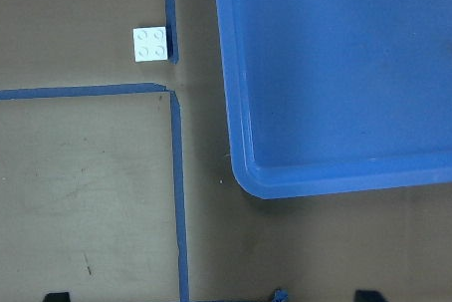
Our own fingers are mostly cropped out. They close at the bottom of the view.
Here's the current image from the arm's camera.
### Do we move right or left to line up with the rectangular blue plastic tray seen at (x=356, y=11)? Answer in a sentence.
With the gripper as reference, the rectangular blue plastic tray seen at (x=356, y=11) sits to the right.

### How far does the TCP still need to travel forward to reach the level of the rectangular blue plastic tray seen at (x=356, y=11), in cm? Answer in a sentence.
To be level with the rectangular blue plastic tray seen at (x=356, y=11), the gripper must still advance 31.8 centimetres.

